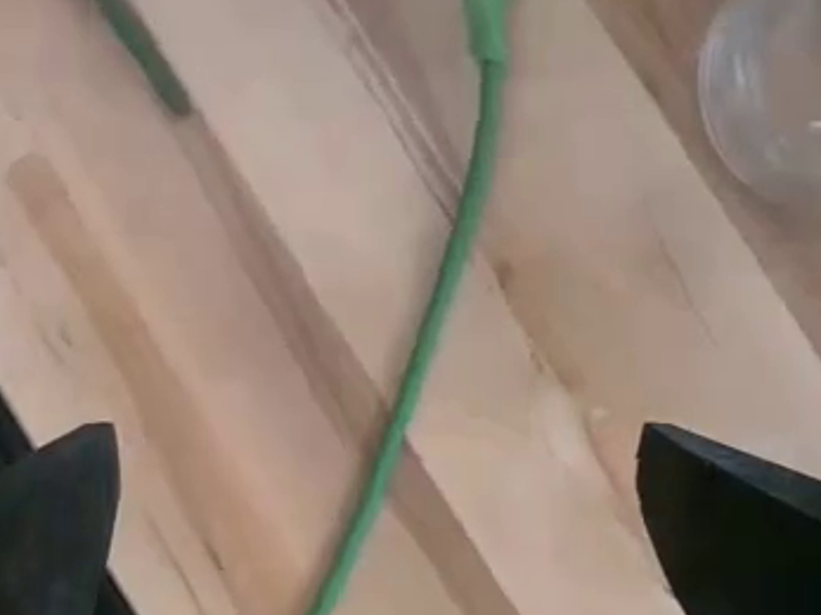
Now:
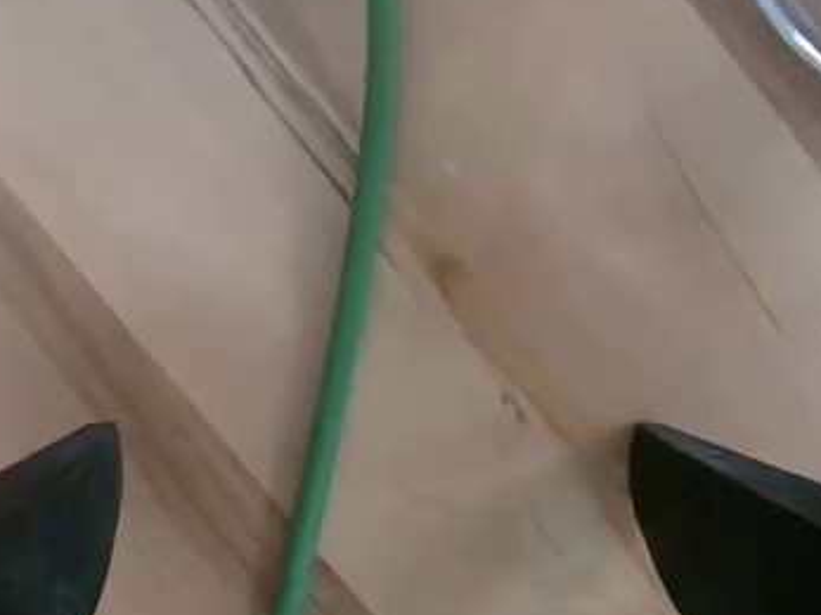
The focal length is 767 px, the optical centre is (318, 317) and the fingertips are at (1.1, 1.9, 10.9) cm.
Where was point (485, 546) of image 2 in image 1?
[509, 447]
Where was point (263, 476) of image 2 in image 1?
[380, 385]
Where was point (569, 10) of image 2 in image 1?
[599, 131]
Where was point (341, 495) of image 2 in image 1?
[425, 405]
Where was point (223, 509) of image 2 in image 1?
[353, 403]
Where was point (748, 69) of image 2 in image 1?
[704, 177]
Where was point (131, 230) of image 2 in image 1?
[323, 225]
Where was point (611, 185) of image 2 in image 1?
[614, 237]
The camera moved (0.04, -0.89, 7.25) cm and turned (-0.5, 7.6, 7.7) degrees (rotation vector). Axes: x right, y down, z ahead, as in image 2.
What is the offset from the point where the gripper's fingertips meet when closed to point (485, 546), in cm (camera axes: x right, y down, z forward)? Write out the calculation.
Match in image 1: (509, 447)
Lens distortion: small
With the camera's turn undone = (509, 447) rotated by (0.5, -7.6, -7.7) degrees = (419, 418)
Disparity in y = 418 - 546 = -128 px
Pixels from centre = 418 - 317 = 101 px
Depth = (focal length * move down - pixels from centre * move ahead) / disparity = (767 * (-0.89) - 101 * 7.25) / (-128) = (-682.63 - 732.25) / (-128) = -1414.88 / (-128) = 11.1 cm
Right of the camera = (x - centre x) * depth / focal length = (485 - 318) * 11.1 / 767 = 2.4 cm
Down from the camera = (y - centre y) * depth / focal length = (546 - 317) * 11.1 / 767 = 3.3 cm
Offset = (right, down, depth) - fingertips = (2.4, 3.3, 11.1) - (1.1, 1.9, 10.9) = (1.3, 1.4, 0.2) cm
Between the fingers? maybe
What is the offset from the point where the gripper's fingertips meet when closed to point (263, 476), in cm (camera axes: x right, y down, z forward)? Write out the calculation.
Match in image 1: (380, 385)
Lens distortion: small
With the camera's turn undone = (380, 385) rotated by (0.5, -7.6, -7.7) degrees = (286, 376)
Disparity in y = 376 - 476 = -100 px
Pixels from centre = 376 - 317 = 59 px
Depth = (focal length * move down - pixels from centre * move ahead) / disparity = (767 * (-0.89) - 59 * 7.25) / (-100) = (-682.63 - 427.75) / (-100) = -1110.38 / (-100) = 11.1 cm
Right of the camera = (x - centre x) * depth / focal length = (263 - 318) * 11.1 / 767 = -0.8 cm
Down from the camera = (y - centre y) * depth / focal length = (476 - 317) * 11.1 / 767 = 2.3 cm
Offset = (right, down, depth) - fingertips = (-0.8, 2.3, 11.1) - (1.1, 1.9, 10.9) = (-1.9, 0.4, 0.2) cm
Between the fingers? yes
